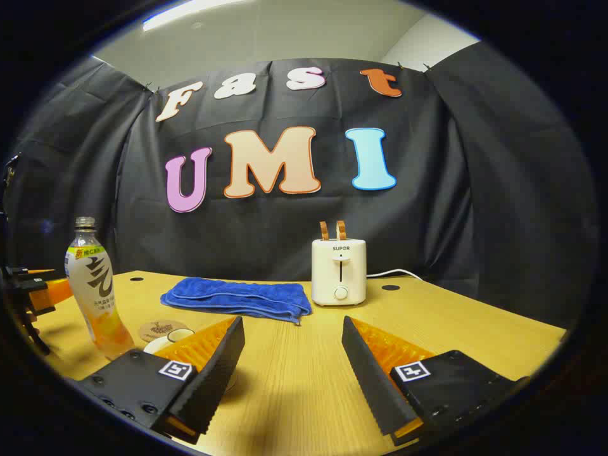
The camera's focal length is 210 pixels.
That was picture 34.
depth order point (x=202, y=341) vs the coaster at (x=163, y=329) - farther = The coaster at (x=163, y=329)
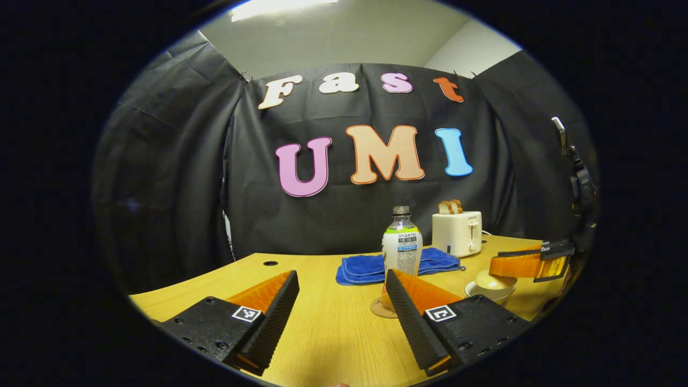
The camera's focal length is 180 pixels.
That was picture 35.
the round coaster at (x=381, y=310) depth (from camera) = 23.2 cm
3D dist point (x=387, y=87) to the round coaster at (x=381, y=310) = 122.0 cm
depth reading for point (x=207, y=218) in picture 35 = 58.2 cm
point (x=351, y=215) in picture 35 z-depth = 75.3 cm
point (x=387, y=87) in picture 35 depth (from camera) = 87.0 cm
